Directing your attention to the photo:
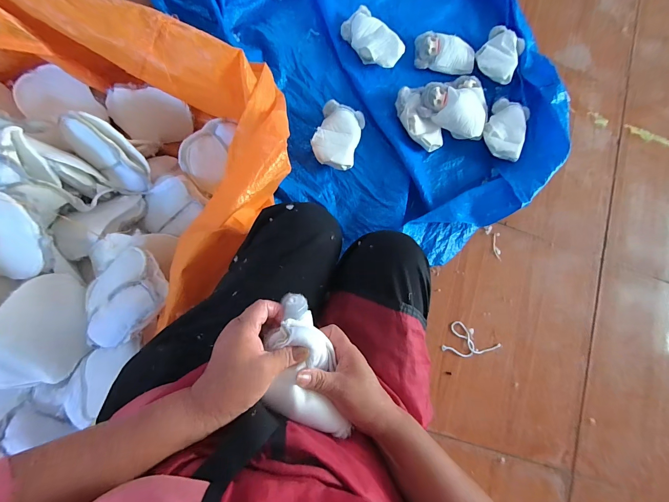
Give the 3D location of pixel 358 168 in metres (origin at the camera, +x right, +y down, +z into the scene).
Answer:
(0.066, -0.228, 0.846)

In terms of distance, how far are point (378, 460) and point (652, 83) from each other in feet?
4.614

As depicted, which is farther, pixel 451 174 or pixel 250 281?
pixel 451 174

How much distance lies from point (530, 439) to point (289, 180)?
93.5 cm

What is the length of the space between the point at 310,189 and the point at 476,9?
2.562 feet

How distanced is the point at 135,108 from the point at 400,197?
667mm

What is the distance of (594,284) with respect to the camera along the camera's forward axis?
887mm

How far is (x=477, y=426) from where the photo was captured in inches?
31.06

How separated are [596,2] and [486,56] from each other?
0.511 metres

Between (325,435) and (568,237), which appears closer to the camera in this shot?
(325,435)

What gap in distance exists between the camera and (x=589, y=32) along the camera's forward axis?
3.311ft

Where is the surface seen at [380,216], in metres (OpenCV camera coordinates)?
(0.124, -0.091, 0.813)

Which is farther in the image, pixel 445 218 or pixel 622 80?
pixel 622 80

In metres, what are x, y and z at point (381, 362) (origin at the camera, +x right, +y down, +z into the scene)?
(0.062, 0.148, 0.404)

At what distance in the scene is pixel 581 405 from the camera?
822mm

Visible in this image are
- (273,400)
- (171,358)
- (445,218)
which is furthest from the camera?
(445,218)

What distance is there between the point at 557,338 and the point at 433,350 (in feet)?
1.174

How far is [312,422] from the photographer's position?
1.088ft

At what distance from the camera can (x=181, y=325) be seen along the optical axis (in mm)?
404

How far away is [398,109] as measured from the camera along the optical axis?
85.7 centimetres

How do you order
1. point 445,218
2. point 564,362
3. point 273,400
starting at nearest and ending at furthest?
point 273,400 → point 445,218 → point 564,362

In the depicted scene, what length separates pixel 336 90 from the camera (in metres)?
0.871

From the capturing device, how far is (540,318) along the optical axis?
84.9cm
